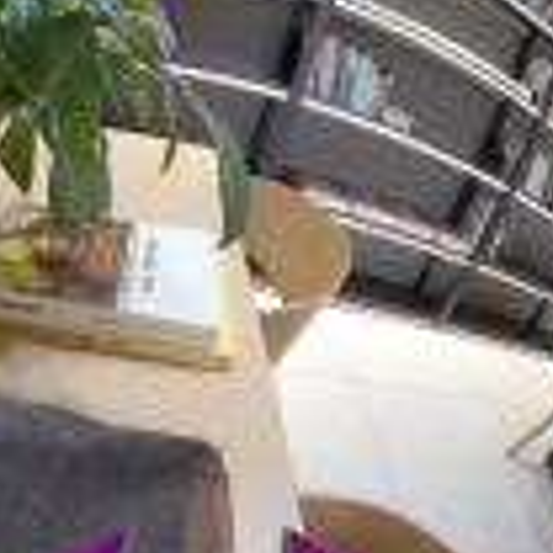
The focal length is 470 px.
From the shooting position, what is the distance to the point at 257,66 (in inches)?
70.85

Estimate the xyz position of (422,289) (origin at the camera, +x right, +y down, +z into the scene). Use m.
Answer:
(0.812, 0.050, 2.497)

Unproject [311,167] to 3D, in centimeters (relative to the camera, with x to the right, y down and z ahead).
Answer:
(16.5, -49.8, 207.8)

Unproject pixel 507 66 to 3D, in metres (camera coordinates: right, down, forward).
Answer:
(1.150, -1.057, 1.867)

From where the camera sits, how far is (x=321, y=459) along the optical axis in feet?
4.308

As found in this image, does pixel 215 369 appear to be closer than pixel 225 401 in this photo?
No

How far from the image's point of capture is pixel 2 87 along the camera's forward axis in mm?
273

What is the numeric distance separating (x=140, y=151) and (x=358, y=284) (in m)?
1.638

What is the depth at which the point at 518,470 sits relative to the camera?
1592mm

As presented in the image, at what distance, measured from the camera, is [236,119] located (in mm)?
1904

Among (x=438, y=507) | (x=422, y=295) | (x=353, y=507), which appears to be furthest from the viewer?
(x=422, y=295)

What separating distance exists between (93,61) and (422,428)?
1669 mm

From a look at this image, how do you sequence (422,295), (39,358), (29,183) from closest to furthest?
1. (29,183)
2. (39,358)
3. (422,295)

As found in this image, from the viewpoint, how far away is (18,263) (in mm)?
335

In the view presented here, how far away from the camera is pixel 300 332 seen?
628 mm

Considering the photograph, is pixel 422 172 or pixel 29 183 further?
pixel 422 172

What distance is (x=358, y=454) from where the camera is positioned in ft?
4.538

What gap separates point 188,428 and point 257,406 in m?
0.064

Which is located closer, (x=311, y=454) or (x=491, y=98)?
(x=311, y=454)

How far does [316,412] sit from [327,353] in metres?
0.339

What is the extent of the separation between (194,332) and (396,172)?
1997mm

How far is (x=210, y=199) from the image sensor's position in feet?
2.241

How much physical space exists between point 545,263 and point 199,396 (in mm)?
2888
